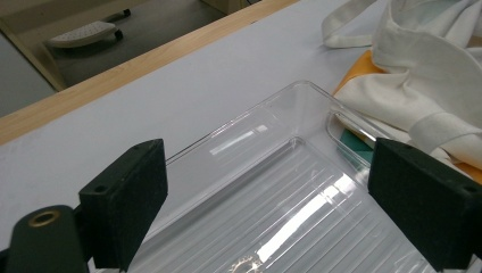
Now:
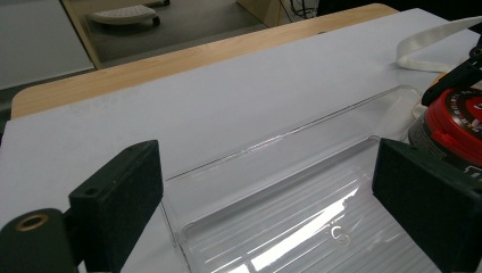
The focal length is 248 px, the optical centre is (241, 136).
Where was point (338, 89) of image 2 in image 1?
[260, 87]
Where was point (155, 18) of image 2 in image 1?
[117, 32]
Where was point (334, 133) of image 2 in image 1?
[251, 142]
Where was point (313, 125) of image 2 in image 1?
[228, 137]
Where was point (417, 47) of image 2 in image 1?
[339, 24]
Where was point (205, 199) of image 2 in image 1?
hidden
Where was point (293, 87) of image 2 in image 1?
[211, 94]
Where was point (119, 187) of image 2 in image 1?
on the gripper
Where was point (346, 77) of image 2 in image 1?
[270, 72]
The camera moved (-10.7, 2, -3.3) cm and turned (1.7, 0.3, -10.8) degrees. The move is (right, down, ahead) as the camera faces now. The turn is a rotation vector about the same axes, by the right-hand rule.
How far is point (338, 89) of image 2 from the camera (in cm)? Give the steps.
In image 1: (260, 87)
Lens distortion: small
Corrected for the turn = (260, 87) rotated by (-1.7, -0.3, 10.8) degrees = (267, 99)
Disparity in x = 267 - 338 = -71 px
Pixels from centre = 267 - 241 = 26 px
Depth = (focal length · move right - pixels from centre · move ahead) / disparity = (248 · (-10.7) - 26 · (-3.3)) / (-71) = (-2653.6 - (-85.8)) / (-71) = -2567.8 / (-71) = 36.2 cm
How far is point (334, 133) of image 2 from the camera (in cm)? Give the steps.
In image 1: (251, 142)
Lens distortion: small
Corrected for the turn = (251, 142) rotated by (-1.7, -0.3, 10.8) degrees = (248, 151)
Disparity in x = 248 - 334 = -86 px
Pixels from centre = 248 - 241 = 7 px
Depth = (focal length · move right - pixels from centre · move ahead) / disparity = (248 · (-10.7) - 7 · (-3.3)) / (-86) = (-2653.6 - (-23.1)) / (-86) = -2630.5 / (-86) = 30.6 cm
